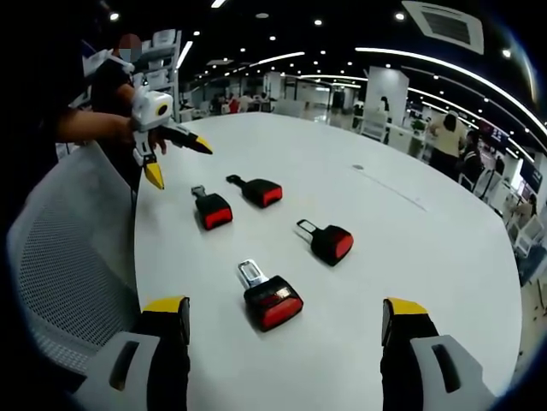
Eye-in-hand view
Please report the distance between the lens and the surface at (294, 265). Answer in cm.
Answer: ~23.5 cm
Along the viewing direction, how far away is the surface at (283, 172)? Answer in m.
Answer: ~0.463 m
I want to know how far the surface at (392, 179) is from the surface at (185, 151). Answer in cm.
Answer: ~74.7 cm
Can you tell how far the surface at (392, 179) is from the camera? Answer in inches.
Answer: ~19.3 in
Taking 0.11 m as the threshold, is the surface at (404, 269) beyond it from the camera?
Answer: yes
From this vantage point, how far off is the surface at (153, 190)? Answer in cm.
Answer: ~38.2 cm
